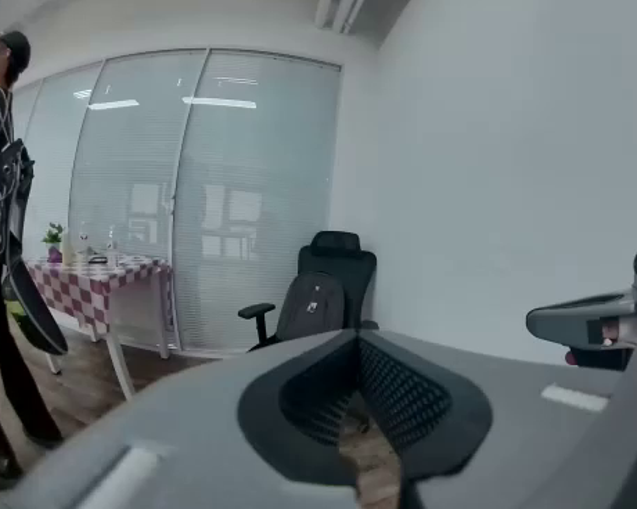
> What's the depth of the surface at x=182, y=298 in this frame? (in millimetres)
1475 millimetres.
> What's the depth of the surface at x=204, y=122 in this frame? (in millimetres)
1302 millimetres.
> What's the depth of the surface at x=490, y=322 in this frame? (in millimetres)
511 millimetres.
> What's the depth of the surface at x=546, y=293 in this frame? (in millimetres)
341 millimetres.
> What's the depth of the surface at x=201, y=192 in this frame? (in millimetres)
1383 millimetres.
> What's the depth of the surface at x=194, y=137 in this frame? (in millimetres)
1312 millimetres.
